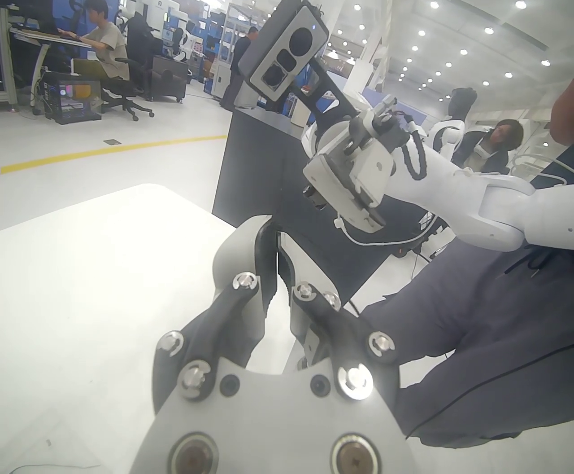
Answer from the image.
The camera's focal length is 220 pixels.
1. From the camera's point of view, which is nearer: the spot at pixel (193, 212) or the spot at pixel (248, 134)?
the spot at pixel (193, 212)
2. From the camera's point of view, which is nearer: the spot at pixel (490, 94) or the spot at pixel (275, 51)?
the spot at pixel (275, 51)
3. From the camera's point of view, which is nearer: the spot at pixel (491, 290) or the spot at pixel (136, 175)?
the spot at pixel (491, 290)
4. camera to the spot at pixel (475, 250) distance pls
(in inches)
19.7 inches
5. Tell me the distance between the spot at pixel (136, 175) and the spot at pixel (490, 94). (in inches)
296.3 inches
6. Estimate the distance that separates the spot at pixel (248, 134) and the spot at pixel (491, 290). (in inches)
32.8 inches
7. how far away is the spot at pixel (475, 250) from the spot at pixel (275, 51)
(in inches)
24.3 inches
